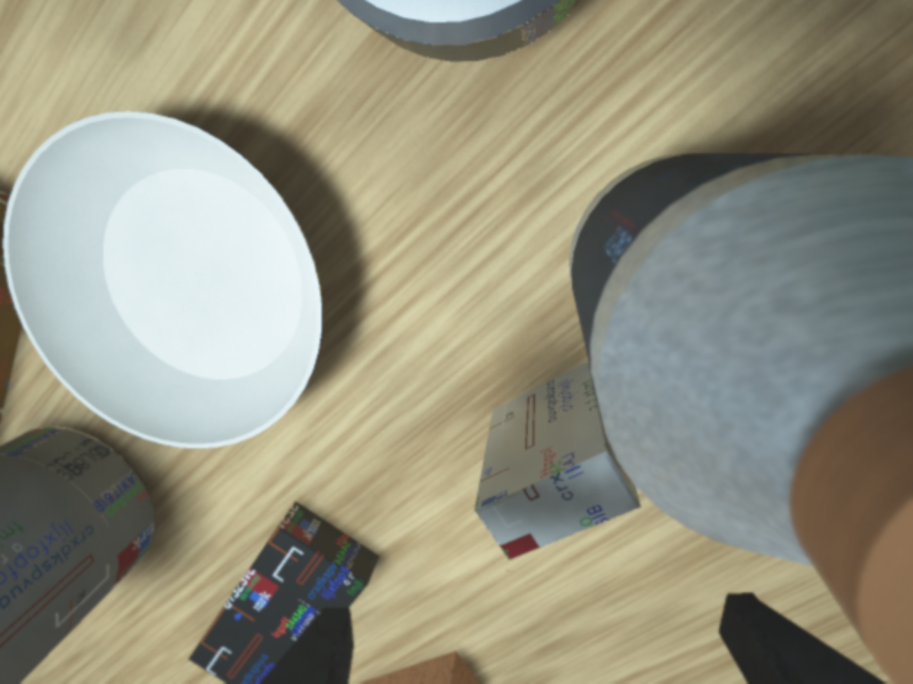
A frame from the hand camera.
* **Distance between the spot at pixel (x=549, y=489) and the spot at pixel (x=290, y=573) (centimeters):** 12.9
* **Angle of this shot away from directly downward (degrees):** 21
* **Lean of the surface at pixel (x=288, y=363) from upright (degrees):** 38
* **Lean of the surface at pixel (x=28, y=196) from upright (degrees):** 22
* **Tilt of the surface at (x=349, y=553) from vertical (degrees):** 0
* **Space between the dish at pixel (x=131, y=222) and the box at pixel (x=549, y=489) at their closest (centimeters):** 5.9
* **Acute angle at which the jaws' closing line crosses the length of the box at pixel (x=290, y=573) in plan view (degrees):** 56
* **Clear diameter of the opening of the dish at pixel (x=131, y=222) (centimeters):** 10.5
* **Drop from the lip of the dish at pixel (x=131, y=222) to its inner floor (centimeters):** 2.3
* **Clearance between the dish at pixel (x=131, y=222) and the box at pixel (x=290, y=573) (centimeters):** 4.2
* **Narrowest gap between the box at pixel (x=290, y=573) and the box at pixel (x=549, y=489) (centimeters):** 7.7
